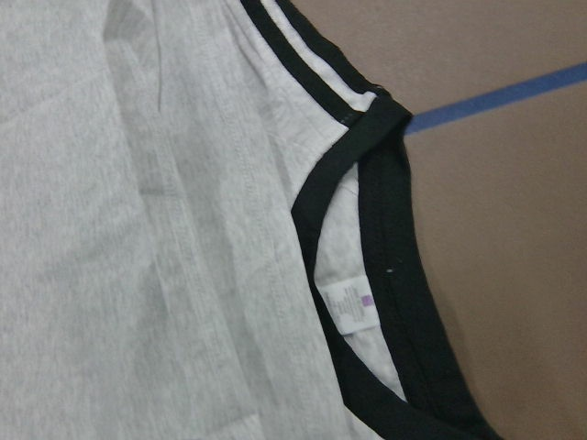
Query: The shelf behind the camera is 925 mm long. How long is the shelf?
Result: 925 mm
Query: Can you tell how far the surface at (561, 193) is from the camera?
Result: 213 mm
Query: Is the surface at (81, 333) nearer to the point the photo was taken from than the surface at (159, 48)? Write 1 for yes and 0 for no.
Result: 1
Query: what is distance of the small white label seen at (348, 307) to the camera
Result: 217 mm
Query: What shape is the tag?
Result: roughly rectangular
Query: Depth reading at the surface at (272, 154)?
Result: 244 mm
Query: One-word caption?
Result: Shirt
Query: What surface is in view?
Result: a plain brown surface
